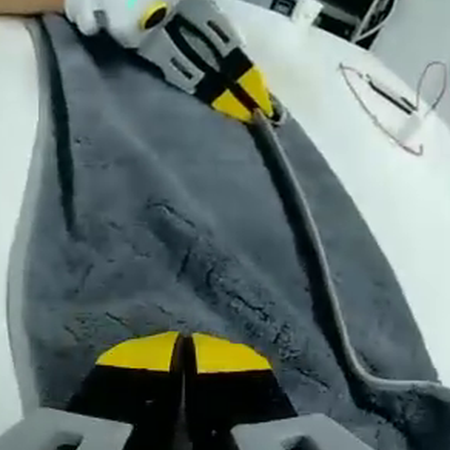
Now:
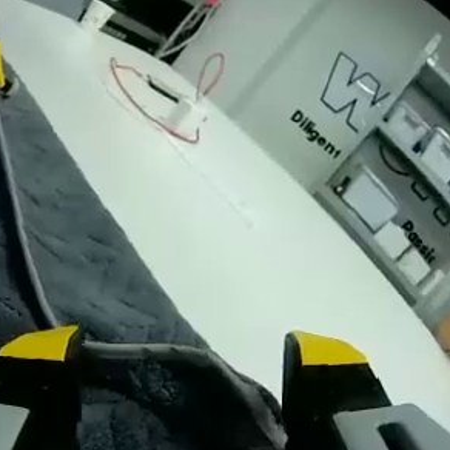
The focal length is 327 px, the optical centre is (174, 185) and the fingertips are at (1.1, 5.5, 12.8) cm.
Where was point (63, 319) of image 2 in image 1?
[359, 357]
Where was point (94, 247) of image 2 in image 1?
[375, 290]
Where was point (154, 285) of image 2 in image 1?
[413, 323]
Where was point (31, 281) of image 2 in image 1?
[337, 326]
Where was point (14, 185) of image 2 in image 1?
[316, 233]
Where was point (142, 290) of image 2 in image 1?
[405, 328]
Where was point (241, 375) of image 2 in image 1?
out of view
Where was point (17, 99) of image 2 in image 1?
[288, 129]
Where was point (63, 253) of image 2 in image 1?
[355, 296]
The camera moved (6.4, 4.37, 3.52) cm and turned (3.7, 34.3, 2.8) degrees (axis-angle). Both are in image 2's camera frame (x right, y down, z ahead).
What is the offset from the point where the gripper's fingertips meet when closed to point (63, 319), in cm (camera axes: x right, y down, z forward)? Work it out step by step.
Match in image 1: (359, 357)
Lens distortion: too large to triangulate
Depth by eye ≈ 14.2 cm
Right of the camera ≈ -5.3 cm
Down from the camera ≈ 6.5 cm
Offset = (right, down, depth) − fingertips = (-5.3, 6.5, 14.2) − (1.1, 5.5, 12.8) = (-6.4, 1.0, 1.4) cm
Between the fingers? no
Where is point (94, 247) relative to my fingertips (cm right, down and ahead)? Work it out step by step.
Match in image 1: (375, 290)
Lens distortion: too large to triangulate
Depth by eye ≈ 19.9 cm
Right of the camera ≈ -5.0 cm
Down from the camera ≈ 3.9 cm
Offset = (right, down, depth) − fingertips = (-5.0, 3.9, 19.9) − (1.1, 5.5, 12.8) = (-6.1, -1.6, 7.1) cm
Between the fingers? no
